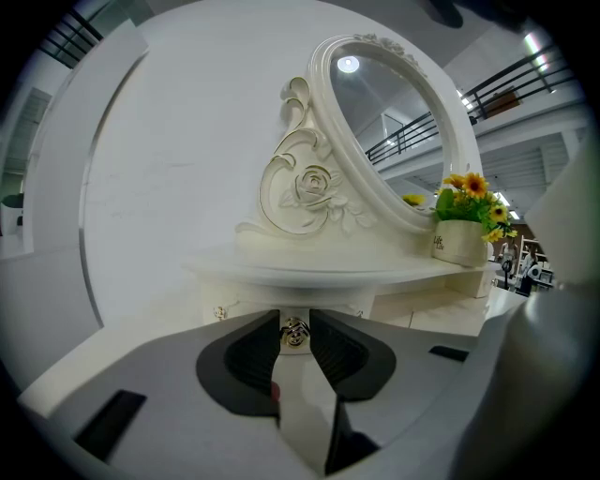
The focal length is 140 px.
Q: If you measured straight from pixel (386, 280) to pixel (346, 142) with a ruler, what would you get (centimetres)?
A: 22.6 centimetres.
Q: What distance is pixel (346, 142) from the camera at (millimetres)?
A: 208 millimetres.
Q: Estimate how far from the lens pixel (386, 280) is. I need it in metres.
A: 0.109 metres.
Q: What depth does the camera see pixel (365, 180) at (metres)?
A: 0.220 metres.
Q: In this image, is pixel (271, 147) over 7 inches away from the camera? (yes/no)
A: Yes.
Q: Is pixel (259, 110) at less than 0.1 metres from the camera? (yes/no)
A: No.
